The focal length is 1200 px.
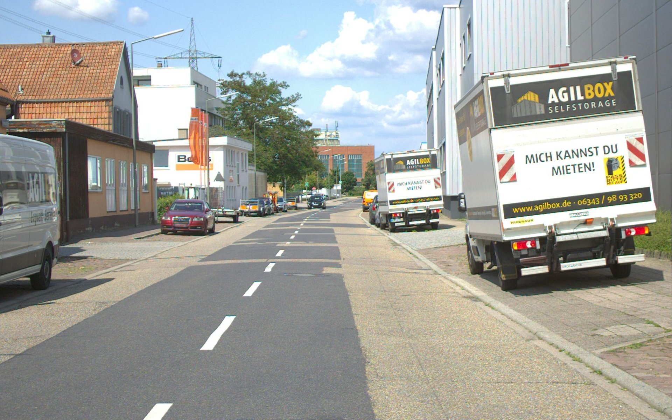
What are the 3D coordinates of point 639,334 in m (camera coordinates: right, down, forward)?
(3.21, 1.33, 12.55)

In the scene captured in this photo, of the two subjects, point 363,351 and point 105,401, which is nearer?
point 105,401

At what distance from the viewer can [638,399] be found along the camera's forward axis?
9221 millimetres

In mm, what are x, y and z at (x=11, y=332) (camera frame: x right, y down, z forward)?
(-3747, 1463, 13931)

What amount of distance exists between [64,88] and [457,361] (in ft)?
190

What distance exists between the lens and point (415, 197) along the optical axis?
48640 millimetres

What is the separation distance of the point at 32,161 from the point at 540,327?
8.93 meters

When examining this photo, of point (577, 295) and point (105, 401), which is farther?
point (577, 295)

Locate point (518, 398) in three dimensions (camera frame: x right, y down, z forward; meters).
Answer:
(1.40, 1.45, 9.07)

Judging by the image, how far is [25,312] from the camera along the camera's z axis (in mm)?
16557

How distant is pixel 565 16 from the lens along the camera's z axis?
49.8m

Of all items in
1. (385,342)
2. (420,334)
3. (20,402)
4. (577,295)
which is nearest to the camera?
(20,402)

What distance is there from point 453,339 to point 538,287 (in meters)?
6.25

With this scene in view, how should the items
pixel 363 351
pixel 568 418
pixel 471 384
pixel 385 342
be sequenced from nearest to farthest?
pixel 568 418, pixel 471 384, pixel 363 351, pixel 385 342

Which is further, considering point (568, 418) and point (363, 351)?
point (363, 351)

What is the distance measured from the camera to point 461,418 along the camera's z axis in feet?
26.6

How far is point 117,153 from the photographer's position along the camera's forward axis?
160 ft

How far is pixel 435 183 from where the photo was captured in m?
48.6

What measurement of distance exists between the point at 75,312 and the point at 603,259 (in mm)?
8639

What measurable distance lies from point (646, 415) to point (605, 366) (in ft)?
7.43

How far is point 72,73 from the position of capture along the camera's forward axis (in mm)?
67401

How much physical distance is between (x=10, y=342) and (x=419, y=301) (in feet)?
21.0

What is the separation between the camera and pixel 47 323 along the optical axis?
48.5 ft
